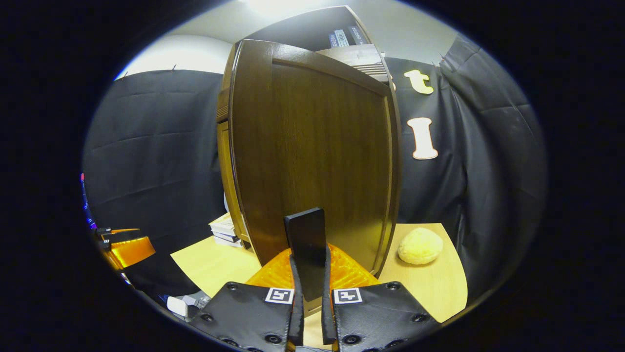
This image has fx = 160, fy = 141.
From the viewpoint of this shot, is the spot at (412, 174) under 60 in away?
Yep.

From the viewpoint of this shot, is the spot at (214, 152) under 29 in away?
Nope.

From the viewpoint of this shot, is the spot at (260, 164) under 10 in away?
Yep.

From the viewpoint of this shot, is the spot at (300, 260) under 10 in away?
Yep.

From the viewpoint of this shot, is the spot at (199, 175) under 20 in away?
Nope.

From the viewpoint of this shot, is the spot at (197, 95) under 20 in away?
Nope.

